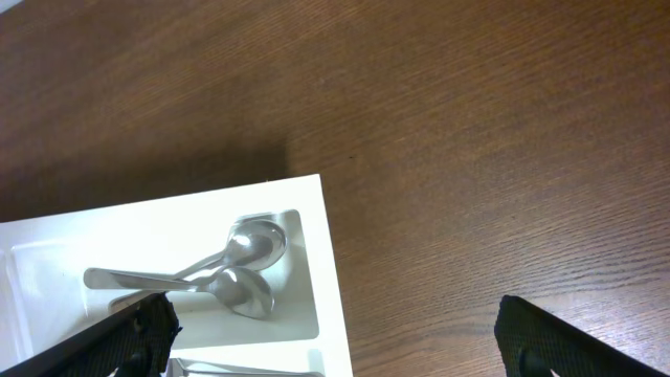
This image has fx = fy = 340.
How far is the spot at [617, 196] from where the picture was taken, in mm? 252 millimetres
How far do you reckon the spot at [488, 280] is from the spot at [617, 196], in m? 0.113 metres
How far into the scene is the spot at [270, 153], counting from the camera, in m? 0.287 metres
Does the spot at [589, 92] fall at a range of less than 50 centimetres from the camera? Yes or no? yes
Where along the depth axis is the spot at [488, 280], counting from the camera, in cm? 26.7 centimetres
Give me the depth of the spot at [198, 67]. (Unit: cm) 29.2 centimetres
